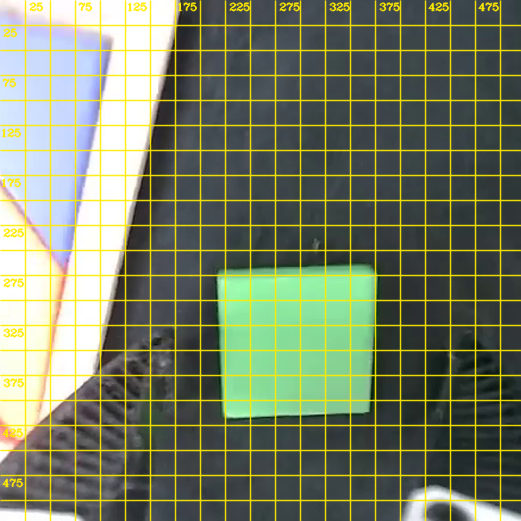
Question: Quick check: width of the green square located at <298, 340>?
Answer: 1.4 in.

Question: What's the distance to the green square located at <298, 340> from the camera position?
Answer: 4.9 in.

